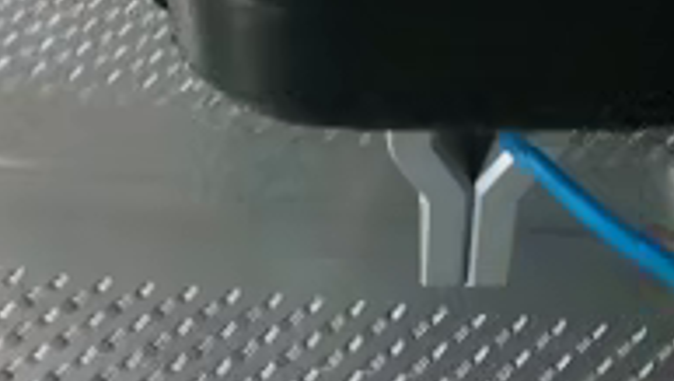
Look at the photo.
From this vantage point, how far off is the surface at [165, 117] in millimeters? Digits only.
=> 578
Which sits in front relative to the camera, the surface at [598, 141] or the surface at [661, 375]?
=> surface at [661, 375]
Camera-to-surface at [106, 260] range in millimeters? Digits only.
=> 515
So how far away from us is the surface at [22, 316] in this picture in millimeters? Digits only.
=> 490
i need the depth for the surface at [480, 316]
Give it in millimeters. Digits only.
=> 514
